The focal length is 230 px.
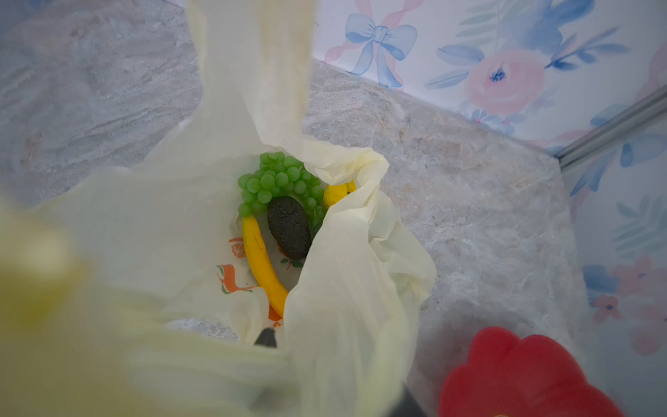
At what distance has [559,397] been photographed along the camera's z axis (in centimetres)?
30.9

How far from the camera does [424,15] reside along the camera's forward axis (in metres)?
0.439

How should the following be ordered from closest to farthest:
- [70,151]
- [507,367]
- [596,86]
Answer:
1. [507,367]
2. [70,151]
3. [596,86]

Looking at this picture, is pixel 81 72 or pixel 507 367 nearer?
pixel 507 367

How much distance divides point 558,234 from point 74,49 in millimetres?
966

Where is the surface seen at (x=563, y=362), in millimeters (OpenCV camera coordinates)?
(317, 186, 303)

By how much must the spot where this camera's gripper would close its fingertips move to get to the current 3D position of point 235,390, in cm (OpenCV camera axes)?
(-2.5, -0.1, -2.7)

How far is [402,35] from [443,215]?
0.347 metres

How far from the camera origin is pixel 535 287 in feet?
1.294

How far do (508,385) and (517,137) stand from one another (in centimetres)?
50.9

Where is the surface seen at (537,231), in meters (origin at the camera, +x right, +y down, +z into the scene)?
(0.417, 0.041, 0.447)

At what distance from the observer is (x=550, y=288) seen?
40.0 centimetres

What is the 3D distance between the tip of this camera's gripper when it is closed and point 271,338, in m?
0.021

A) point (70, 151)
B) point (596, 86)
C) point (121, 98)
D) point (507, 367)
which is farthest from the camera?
point (596, 86)

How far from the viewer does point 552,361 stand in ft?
1.003

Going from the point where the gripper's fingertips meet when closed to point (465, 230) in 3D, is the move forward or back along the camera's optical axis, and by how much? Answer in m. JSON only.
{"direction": "forward", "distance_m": 0.322}

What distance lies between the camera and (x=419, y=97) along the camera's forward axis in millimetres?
557

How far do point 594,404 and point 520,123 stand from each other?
19.59 inches

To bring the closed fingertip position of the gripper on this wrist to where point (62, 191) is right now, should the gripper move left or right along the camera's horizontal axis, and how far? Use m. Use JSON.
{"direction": "left", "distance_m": 0.356}

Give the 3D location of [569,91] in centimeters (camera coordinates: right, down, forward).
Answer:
(50.0, -21.8, 46.6)

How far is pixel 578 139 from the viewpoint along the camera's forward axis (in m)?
0.532

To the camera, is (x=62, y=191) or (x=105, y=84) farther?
(x=105, y=84)

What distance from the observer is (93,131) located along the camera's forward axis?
1.203 ft

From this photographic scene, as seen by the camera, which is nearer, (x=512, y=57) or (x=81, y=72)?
(x=81, y=72)

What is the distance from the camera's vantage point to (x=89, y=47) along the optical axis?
433mm

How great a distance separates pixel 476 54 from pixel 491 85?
7.7cm

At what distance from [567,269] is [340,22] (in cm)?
62.2
